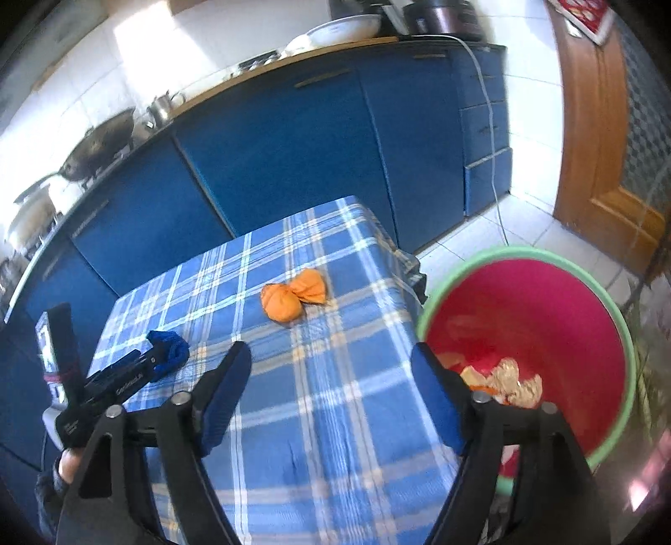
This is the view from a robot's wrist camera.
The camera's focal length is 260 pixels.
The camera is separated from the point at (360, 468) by 0.134 m.
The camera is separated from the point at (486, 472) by 0.041 m.
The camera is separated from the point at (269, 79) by 0.437 m.
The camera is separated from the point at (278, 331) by 0.239 m.
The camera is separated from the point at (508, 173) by 0.993 m.
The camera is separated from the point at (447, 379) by 0.083 m.
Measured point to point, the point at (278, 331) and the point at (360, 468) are 0.146 m apart.
